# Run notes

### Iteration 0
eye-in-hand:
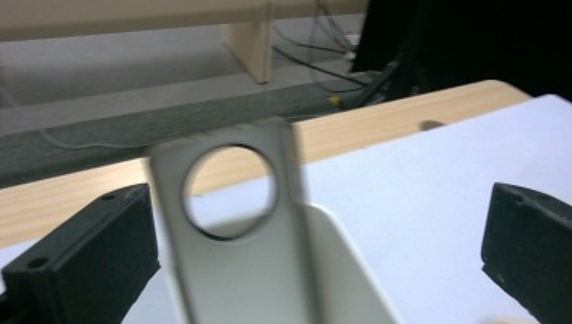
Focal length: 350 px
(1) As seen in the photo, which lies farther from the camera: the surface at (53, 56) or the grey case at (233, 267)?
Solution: The surface at (53, 56) sits farther back.
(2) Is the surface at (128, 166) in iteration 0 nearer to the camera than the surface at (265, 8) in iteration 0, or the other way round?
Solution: The surface at (128, 166) in iteration 0 is the nearer one.

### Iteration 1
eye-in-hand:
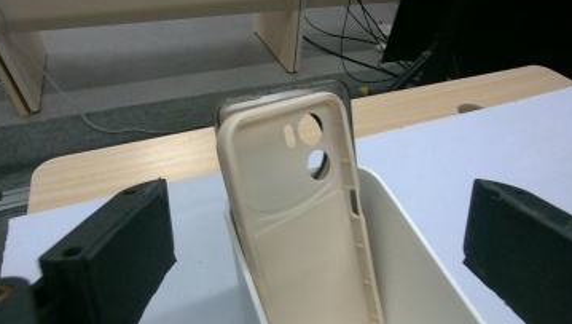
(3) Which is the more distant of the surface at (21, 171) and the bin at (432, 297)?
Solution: The surface at (21, 171).
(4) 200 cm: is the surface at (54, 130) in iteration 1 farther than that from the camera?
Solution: nope
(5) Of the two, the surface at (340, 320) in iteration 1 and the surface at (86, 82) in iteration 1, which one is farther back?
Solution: The surface at (86, 82) in iteration 1 is further.
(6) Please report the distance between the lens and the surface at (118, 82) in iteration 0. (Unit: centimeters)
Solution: Roughly 175.8 cm.
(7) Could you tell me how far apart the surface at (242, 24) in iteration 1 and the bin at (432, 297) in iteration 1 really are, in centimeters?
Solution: Close to 236.5 cm.
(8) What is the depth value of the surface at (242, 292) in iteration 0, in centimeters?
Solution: 18.3 cm, roughly.
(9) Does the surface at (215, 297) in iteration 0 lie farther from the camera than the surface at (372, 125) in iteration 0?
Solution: nope
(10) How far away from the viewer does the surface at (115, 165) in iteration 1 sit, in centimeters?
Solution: Depth: 37.0 cm.
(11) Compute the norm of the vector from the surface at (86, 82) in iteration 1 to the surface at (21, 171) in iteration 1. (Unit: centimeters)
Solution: 62.3 cm
